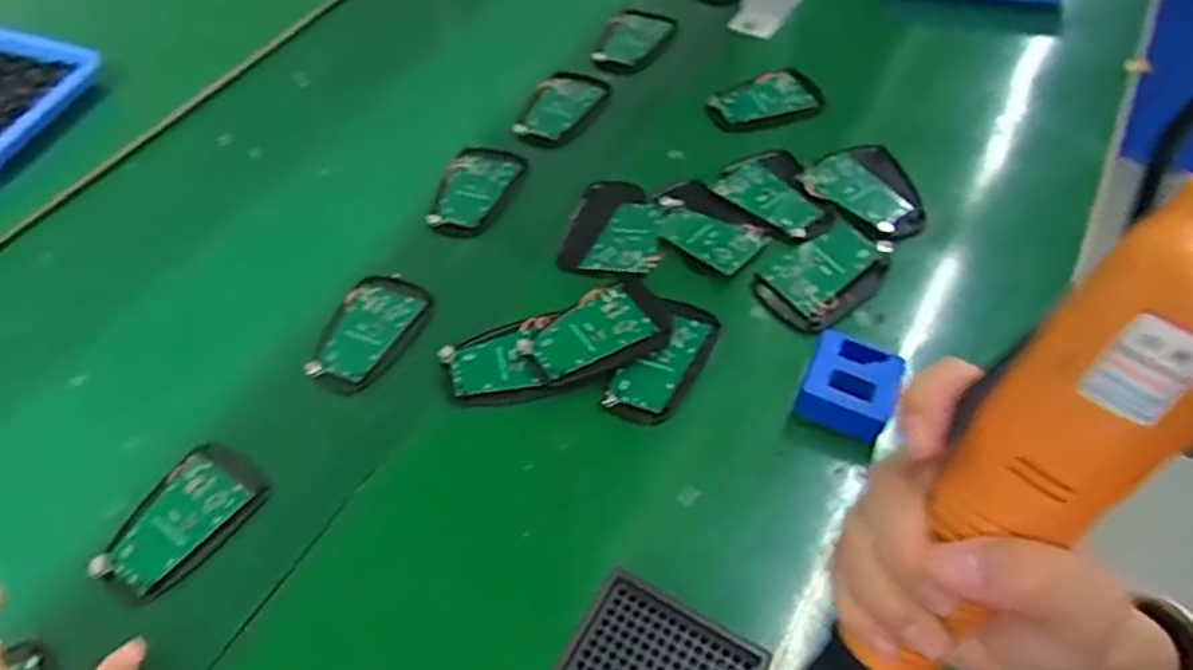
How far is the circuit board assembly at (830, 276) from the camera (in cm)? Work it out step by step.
Edges: (776, 316), (879, 241)
Real span ≈ 8.9 cm
Span in pixels = √((879 - 776)² + (316 - 241)²) = 127 px
Focal length ≈ 750 px
Distance = focal length × real span / span in pixels = 750 × 8.9 / 127 = 52.6 cm
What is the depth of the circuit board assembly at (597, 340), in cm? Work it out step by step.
Edges: (531, 360), (660, 300)
Real span ≈ 9.5 cm
Span in pixels = √((660 - 531)² + (360 - 300)²) = 142 px
Distance = focal length × real span / span in pixels = 750 × 9.5 / 142 = 50.2 cm
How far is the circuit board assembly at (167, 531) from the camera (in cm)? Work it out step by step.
Edges: (246, 457), (117, 586)
Real span ≈ 11.2 cm
Span in pixels = √((246 - 117)² + (586 - 457)²) = 182 px
Distance = focal length × real span / span in pixels = 750 × 11.2 / 182 = 46.2 cm
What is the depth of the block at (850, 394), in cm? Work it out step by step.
Edges: (805, 372), (896, 407)
Real span ≈ 5.9 cm
Span in pixels = √((896 - 805)² + (407 - 372)²) = 97 px
Distance = focal length × real span / span in pixels = 750 × 5.9 / 97 = 45.6 cm
